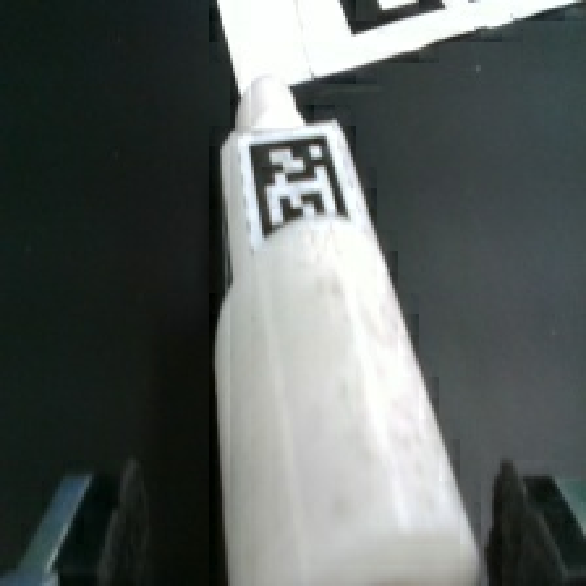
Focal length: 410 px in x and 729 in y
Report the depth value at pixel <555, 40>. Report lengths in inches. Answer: 7.4 inches
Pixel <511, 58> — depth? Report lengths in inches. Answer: 7.1 inches
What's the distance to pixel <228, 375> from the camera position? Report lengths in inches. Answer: 3.1 inches
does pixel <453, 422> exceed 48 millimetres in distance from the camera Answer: yep
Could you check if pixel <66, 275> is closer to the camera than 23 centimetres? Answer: yep
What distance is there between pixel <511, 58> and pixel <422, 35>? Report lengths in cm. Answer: 3.9 centimetres
